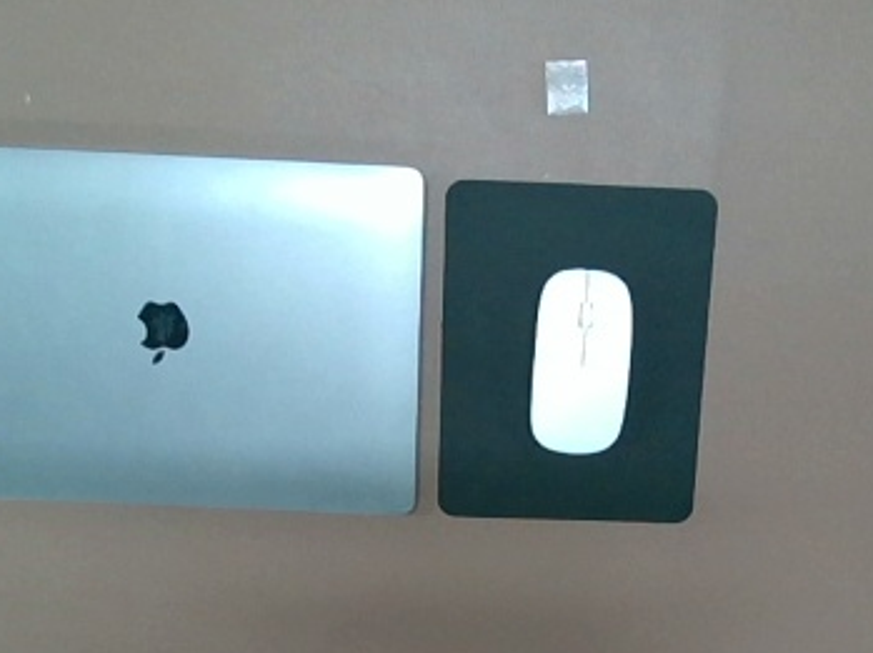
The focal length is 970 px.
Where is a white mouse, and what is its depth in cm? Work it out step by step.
Location: (584, 303)
Opposite edges: (574, 454), (589, 270)
Apparent size = √((589 − 574)² + (454 − 270)²) = 185 px
Physical size ≈ 11.4 cm
Depth = focal length × physical size / apparent size = 970 × 11.4 / 185 = 59.8 cm
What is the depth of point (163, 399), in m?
0.592
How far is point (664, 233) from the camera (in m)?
0.583
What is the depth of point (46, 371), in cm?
58.7
